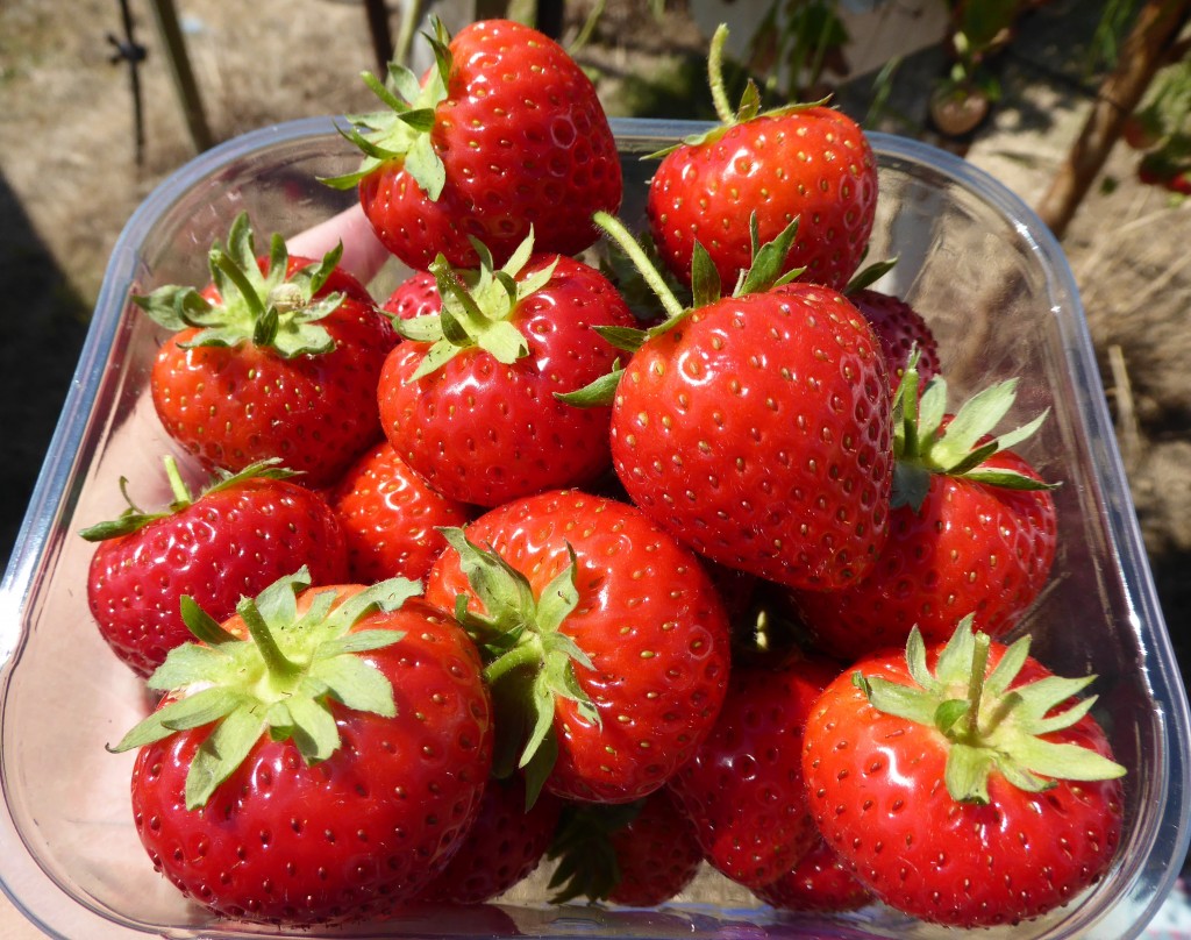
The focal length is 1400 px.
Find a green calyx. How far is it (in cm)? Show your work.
Location: (271, 677)
Endpoints: (114, 750), (419, 591)
Size in the image = sqrt((419 - 114)**2 + (750 - 591)**2) = 344 px
Actual size ~ 3.4 cm
Depth = focal length * actual size / size in the image = 1400 * 3.4 / 344 = 13.8 cm
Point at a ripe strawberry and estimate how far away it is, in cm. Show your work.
Location: (312, 754)
Endpoints: (155, 864), (469, 640)
Size in the image = sqrt((469 - 155)**2 + (864 - 640)**2) = 386 px
Actual size ~ 3.9 cm
Depth = focal length * actual size / size in the image = 1400 * 3.9 / 386 = 14.1 cm
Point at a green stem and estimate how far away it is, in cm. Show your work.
Location: (640, 262)
Endpoints: (601, 212), (682, 314)
Size in the image = sqrt((682 - 601)**2 + (314 - 212)**2) = 130 px
Actual size ~ 1.5 cm
Depth = focal length * actual size / size in the image = 1400 * 1.5 / 130 = 16.2 cm
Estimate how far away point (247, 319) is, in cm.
18.5
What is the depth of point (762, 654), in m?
0.179
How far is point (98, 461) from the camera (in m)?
0.200
